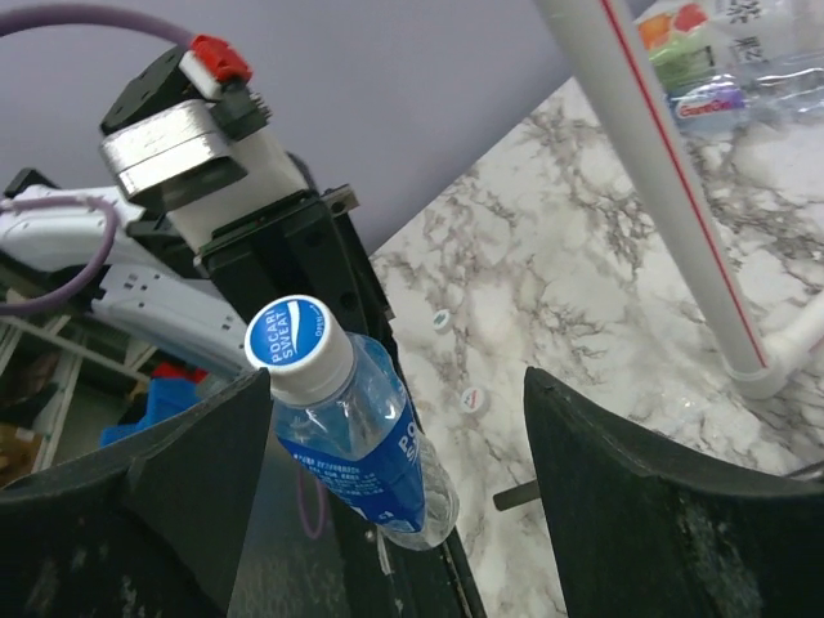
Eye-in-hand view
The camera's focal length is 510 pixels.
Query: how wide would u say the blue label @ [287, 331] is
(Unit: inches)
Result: 0.9
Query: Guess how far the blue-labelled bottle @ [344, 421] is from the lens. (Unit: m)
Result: 0.174
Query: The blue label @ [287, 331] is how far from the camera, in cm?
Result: 15.7
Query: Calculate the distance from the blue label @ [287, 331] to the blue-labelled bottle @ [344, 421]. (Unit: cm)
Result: 3.9
